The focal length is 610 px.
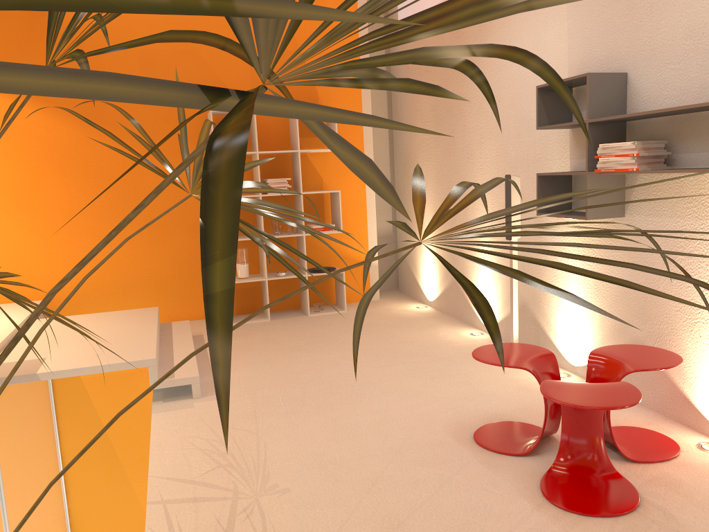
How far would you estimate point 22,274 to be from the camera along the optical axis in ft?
18.4

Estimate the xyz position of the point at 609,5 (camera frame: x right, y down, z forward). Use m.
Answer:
(1.43, -1.46, 3.43)

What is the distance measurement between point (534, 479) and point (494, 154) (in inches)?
108

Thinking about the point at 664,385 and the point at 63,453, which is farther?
the point at 63,453

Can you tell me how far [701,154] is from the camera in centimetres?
294

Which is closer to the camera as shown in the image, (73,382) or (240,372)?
(240,372)

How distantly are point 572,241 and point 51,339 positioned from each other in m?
3.68

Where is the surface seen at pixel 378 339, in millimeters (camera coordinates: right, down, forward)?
(198, 612, 5097)

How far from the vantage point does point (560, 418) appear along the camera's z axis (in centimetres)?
303

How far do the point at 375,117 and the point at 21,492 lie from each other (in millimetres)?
5030

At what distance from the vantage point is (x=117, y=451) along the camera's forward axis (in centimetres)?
607

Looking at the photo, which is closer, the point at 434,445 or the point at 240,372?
the point at 434,445

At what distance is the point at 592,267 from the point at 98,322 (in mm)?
3696

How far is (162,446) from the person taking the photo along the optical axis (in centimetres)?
324

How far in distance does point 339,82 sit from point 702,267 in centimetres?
292

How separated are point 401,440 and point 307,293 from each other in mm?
3004

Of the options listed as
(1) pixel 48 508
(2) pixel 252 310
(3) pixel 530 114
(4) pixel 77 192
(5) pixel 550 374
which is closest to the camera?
(5) pixel 550 374

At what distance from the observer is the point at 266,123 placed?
20.0 feet

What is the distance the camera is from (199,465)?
3.00 m

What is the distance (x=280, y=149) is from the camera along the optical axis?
20.2 feet

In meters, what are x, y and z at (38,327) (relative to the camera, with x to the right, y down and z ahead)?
(-2.48, 0.48, 4.82)

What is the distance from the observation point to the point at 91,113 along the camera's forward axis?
562cm

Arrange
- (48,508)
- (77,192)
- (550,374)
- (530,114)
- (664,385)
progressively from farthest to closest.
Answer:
(77,192)
(48,508)
(530,114)
(664,385)
(550,374)
